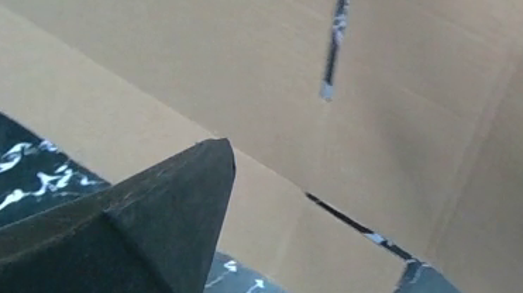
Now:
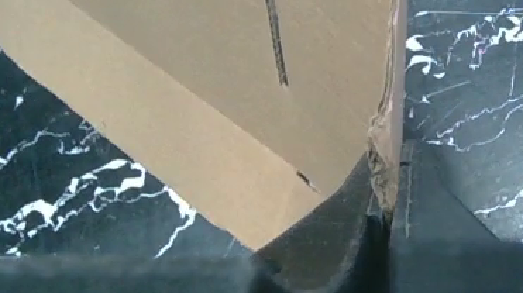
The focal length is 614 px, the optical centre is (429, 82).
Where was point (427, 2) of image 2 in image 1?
out of view
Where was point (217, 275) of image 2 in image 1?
on the gripper
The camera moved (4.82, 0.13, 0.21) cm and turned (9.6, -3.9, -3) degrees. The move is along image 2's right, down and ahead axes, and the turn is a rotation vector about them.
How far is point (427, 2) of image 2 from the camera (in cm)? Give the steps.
Same point in image 1: out of view, so can't triangulate
Estimated depth ~ 36.0 cm
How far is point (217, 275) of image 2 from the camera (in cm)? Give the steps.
Same point in image 1: it moves with the camera, so can't triangulate
Estimated depth ~ 3.2 cm
